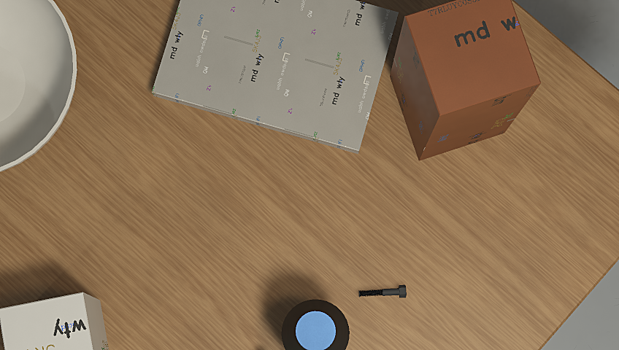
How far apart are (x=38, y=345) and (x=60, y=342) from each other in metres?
0.017

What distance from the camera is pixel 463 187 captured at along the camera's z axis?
4.077ft

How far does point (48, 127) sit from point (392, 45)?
29.9cm

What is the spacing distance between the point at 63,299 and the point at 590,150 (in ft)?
1.502

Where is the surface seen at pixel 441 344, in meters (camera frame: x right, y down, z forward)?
(0.110, 0.141, 1.223)

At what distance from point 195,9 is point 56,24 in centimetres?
11.7

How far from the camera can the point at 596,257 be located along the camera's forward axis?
1234 millimetres

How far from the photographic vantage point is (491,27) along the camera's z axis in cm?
105.6

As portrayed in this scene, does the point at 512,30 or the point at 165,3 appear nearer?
the point at 512,30

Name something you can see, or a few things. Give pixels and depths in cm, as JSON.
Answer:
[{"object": "bolt", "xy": [385, 292], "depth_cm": 122.2}, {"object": "book", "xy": [279, 64], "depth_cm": 124.1}]

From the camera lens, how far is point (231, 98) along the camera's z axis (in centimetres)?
123.7

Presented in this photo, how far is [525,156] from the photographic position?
1247 mm

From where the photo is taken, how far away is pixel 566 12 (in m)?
2.037

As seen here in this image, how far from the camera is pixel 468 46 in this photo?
105.4 centimetres

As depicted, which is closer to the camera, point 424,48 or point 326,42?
point 424,48

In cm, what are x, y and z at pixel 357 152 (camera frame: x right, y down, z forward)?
(4.0, -1.9, 124.2)

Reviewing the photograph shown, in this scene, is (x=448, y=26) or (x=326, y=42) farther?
(x=326, y=42)

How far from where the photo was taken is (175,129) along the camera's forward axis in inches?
49.22
